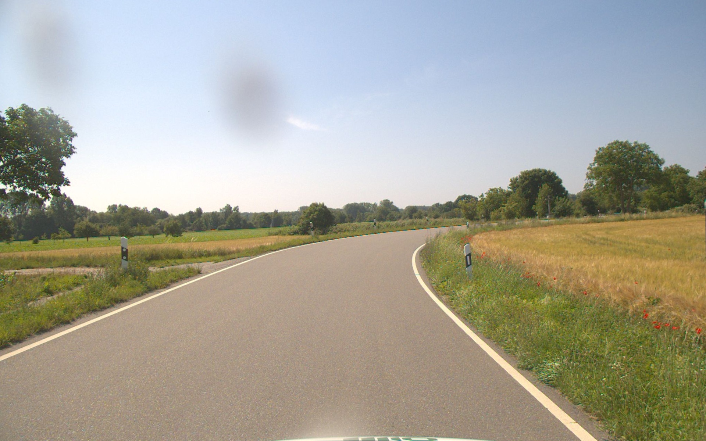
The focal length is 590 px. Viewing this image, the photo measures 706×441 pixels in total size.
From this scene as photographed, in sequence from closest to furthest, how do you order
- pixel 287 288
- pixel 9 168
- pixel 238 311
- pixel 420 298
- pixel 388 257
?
pixel 238 311
pixel 420 298
pixel 287 288
pixel 388 257
pixel 9 168

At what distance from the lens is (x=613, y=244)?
26.6 metres

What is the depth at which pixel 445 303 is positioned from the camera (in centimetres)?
1128

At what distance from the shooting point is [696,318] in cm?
714

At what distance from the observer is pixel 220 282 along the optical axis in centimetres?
1418

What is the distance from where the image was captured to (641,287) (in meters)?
10.0

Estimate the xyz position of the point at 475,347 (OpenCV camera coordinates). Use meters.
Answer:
(1.46, 1.56, 7.44)

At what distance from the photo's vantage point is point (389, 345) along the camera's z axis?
7354 mm

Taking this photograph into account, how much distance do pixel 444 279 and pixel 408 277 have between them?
2.38 m

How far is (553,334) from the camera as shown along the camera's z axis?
253 inches

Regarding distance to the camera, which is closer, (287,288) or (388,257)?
(287,288)

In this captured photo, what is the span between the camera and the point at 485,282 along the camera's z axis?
465 inches

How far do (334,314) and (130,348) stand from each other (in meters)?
3.57

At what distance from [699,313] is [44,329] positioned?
833cm

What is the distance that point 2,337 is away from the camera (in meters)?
6.99

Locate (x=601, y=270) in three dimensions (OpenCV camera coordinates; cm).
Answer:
(593, 124, 1450)

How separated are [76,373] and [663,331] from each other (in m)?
6.68

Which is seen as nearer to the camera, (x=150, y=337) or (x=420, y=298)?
(x=150, y=337)

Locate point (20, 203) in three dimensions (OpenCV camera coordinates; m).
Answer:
(-20.23, -0.75, 35.51)

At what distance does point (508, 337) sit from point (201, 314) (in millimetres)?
5010

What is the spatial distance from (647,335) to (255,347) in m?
4.66

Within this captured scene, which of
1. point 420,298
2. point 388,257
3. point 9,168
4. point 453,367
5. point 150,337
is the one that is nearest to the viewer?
point 453,367

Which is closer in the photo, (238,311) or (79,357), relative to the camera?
(79,357)
